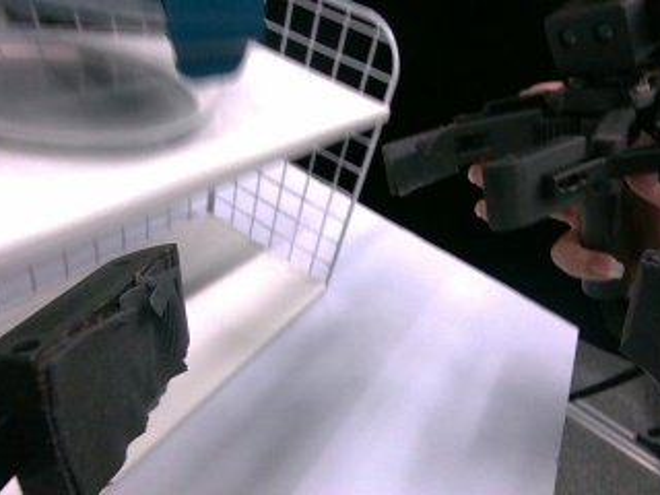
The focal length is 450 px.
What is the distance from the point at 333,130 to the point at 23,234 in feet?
0.59

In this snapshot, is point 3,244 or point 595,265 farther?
point 595,265

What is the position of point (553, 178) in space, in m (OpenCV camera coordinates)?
(0.074, -0.023, 0.142)

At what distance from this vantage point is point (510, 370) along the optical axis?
42.9 cm

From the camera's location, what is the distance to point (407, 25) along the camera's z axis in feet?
3.52

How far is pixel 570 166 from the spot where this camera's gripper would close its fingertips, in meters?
0.08

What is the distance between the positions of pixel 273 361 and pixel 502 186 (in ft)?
0.90

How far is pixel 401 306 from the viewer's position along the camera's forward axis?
0.46 m

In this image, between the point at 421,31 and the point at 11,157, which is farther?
the point at 421,31

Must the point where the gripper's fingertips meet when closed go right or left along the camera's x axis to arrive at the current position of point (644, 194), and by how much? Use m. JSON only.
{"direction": "right", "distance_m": 0.125}

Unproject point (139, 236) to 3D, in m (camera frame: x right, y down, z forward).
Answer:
(-0.177, -0.011, 0.433)

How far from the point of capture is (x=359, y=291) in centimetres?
46.6

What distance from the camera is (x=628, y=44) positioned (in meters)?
0.17

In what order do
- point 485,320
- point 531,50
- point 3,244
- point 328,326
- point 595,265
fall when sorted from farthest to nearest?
point 531,50
point 485,320
point 328,326
point 595,265
point 3,244

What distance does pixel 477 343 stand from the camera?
448mm

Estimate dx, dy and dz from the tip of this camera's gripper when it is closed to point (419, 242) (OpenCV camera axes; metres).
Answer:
(0.098, -0.014, 0.455)

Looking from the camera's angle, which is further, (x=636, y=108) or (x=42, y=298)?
(x=42, y=298)

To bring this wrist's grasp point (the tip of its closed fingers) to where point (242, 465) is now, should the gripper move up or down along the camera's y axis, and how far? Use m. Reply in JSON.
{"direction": "down", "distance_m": 0.136}

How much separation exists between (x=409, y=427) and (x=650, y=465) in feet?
3.79

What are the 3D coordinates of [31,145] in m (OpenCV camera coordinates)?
(-0.113, -0.039, 0.178)

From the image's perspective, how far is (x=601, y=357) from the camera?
1304 mm

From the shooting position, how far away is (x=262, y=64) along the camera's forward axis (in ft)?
1.08

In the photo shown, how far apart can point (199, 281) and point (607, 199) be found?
1.049 feet

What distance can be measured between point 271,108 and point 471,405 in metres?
0.29

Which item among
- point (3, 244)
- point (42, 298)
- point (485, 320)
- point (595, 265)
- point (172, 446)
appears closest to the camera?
point (3, 244)

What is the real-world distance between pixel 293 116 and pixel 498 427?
11.93 inches

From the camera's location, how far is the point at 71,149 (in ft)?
0.60
